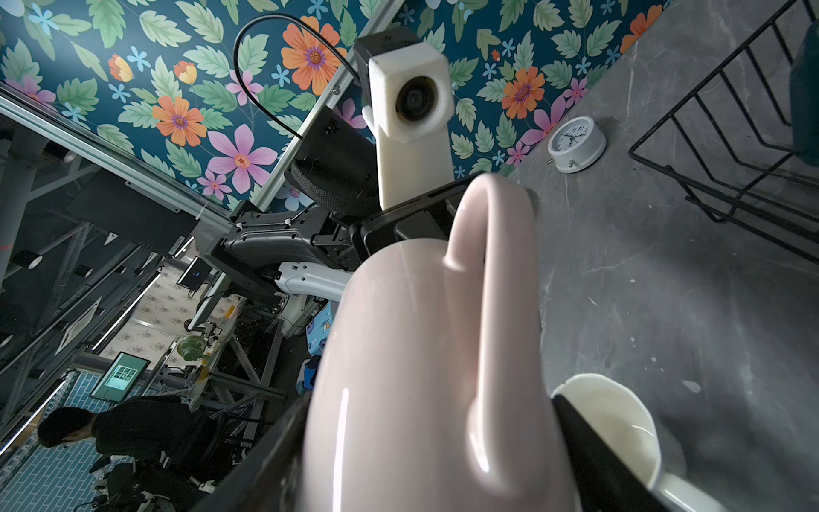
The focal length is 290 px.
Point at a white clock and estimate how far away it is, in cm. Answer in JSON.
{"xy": [578, 139], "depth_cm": 49.7}
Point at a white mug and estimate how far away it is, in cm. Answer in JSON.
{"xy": [641, 441], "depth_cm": 28.5}
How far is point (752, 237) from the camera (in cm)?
29.5
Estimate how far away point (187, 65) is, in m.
0.53
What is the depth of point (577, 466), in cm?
7.1
